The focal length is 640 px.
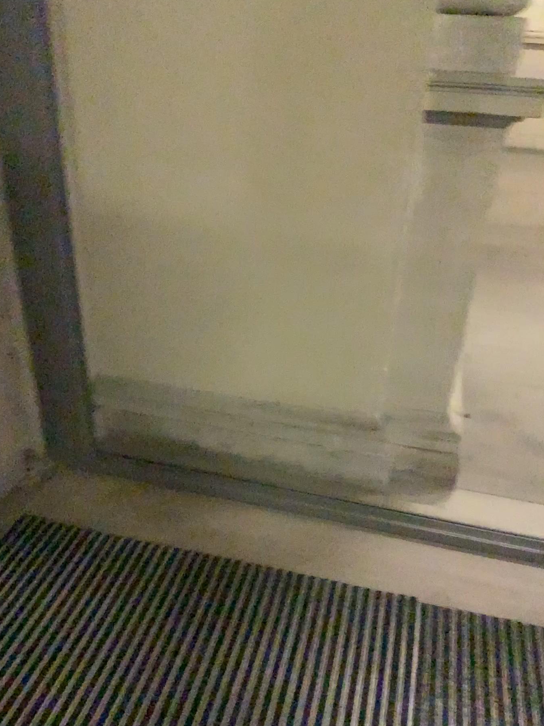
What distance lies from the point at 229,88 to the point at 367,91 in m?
0.40

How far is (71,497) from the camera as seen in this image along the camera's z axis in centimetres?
215

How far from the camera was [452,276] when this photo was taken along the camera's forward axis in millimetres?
2001

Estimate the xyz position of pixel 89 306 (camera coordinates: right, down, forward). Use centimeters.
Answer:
(-65, -20, 229)

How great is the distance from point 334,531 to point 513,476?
755 millimetres

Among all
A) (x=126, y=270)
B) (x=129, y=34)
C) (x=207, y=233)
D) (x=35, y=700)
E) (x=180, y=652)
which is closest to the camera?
(x=35, y=700)

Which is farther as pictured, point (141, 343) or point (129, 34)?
point (141, 343)

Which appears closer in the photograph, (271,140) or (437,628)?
(437,628)

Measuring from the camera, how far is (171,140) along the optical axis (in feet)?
6.36

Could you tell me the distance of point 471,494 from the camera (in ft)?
7.37

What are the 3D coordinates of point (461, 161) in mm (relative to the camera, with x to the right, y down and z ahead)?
(544, -576, 1834)

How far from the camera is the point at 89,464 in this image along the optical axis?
2303 mm

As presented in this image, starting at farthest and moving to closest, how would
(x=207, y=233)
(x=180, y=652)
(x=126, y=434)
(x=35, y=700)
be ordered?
(x=126, y=434) → (x=207, y=233) → (x=180, y=652) → (x=35, y=700)

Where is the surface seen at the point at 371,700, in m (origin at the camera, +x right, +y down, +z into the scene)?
(0.24, 0.81, 1.54)

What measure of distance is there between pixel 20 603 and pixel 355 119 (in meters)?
1.62

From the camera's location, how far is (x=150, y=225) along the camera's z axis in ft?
6.85

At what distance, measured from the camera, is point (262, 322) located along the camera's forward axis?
215 centimetres

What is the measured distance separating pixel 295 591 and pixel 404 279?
1006 mm

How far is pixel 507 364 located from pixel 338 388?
50.6 inches

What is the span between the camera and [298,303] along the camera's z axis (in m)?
2.08

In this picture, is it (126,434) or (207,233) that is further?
(126,434)

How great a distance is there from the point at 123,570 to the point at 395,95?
1.54m

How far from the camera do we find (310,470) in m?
2.29
